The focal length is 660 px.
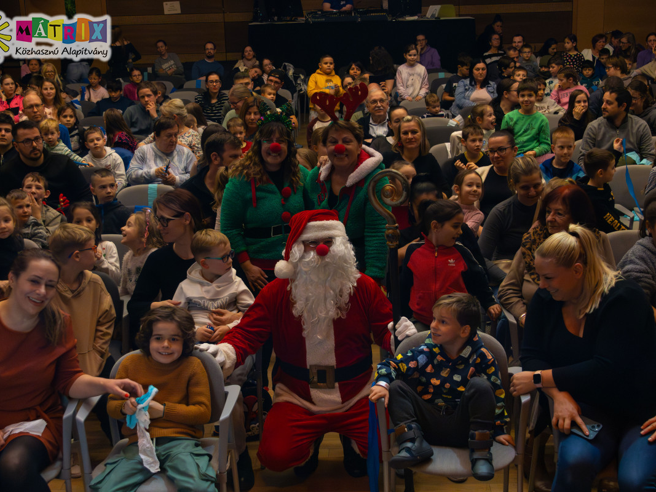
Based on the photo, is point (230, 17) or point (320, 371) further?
point (230, 17)

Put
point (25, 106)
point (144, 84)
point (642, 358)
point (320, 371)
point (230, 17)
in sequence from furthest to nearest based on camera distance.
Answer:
1. point (230, 17)
2. point (144, 84)
3. point (25, 106)
4. point (320, 371)
5. point (642, 358)

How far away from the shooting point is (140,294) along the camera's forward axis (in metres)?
3.15

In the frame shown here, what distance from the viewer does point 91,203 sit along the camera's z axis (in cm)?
363

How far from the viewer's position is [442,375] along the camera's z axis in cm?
247

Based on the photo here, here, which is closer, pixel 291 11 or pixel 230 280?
pixel 230 280

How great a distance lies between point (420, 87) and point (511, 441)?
22.9ft

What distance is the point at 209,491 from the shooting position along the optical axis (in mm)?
2299

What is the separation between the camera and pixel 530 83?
221 inches

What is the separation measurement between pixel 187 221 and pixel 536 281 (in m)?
1.68

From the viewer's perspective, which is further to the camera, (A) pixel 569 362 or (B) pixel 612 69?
(B) pixel 612 69

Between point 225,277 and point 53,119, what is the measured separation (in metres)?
3.30

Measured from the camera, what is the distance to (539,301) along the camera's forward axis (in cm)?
248

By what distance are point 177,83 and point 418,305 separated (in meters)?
8.32

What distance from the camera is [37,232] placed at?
3.82m

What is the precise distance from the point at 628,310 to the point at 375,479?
1.10 m

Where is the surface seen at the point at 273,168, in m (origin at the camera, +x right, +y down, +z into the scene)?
(-0.28, -0.39, 3.36)

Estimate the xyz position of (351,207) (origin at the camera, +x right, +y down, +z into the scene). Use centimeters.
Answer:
(12, -19, 328)

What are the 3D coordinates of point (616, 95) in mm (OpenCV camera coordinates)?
(2278, -1188, 5246)

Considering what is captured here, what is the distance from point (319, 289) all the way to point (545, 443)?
3.62 feet

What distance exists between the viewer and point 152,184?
184 inches

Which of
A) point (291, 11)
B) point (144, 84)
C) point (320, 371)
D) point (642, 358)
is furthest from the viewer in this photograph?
point (291, 11)

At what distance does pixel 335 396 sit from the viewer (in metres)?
2.80
